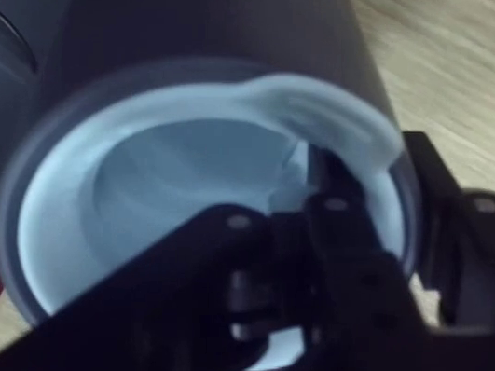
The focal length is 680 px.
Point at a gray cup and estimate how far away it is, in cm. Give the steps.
Pixel: (212, 75)
Opposite edges: (27, 134), (382, 86)
Size in the image = √((382 − 27)² + (134 − 86)²) = 358 px
True size ≈ 7.3 cm
Distance from the camera = focal length × true size / size in the image = 680 × 7.3 / 358 = 13.9 cm
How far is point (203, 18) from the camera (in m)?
0.141
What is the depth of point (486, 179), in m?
0.229
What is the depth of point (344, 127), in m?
0.135
